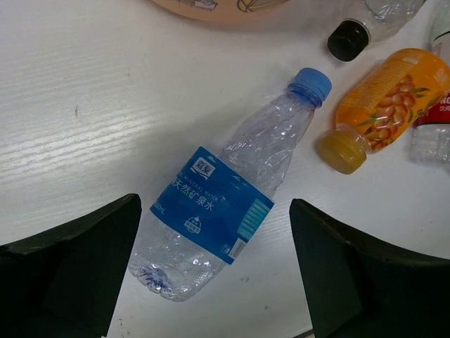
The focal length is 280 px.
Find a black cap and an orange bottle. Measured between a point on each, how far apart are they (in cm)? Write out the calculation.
Black cap: pixel (348, 39), depth ≈ 22.7 cm
Orange bottle: pixel (383, 105), depth ≈ 22.4 cm
Offset across the image ≈ 6.3 cm
Depth offset = 22.7 - 22.4 = 0.3 cm
Straight-line distance = √(offset across the image² + depth offset²) = √(6.3² + 0.3²) = 6.3 cm
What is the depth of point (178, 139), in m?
0.236
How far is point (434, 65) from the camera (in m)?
0.221
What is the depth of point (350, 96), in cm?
25.1
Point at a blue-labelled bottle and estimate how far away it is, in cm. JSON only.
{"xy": [214, 204], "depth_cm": 21.2}
